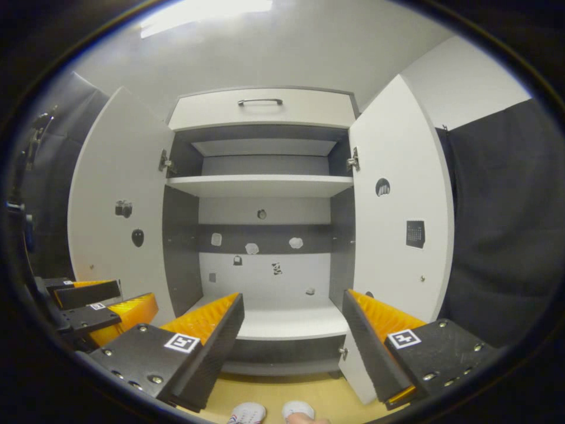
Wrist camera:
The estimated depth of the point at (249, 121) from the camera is 40.4 cm.
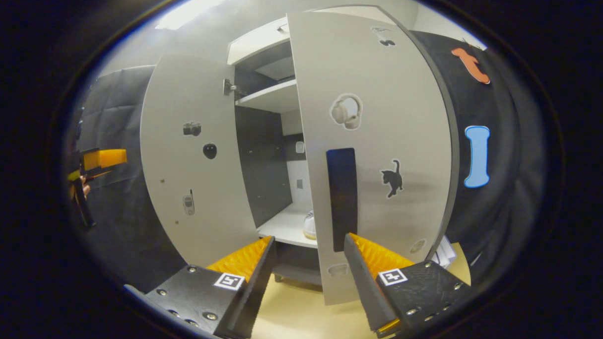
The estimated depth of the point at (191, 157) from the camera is 27.3 cm.
